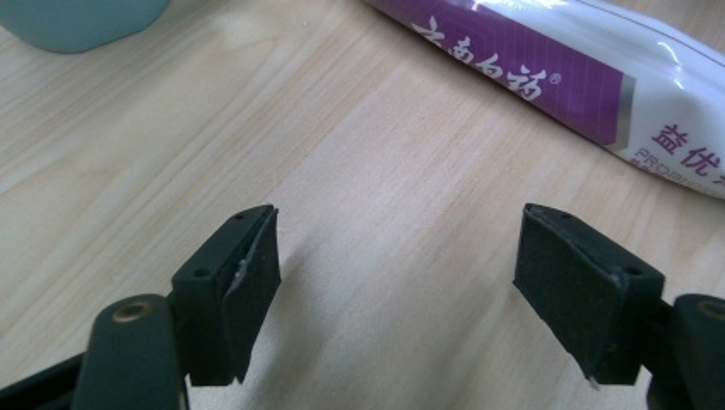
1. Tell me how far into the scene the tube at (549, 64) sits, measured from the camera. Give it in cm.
12.2 cm
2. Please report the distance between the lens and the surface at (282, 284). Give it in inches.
4.5 in
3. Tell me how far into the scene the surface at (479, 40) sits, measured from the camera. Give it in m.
0.129 m
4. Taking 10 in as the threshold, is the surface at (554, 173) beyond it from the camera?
Nope
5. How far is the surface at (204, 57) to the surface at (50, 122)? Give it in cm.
6.1 cm
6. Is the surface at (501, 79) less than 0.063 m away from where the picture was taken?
Nope
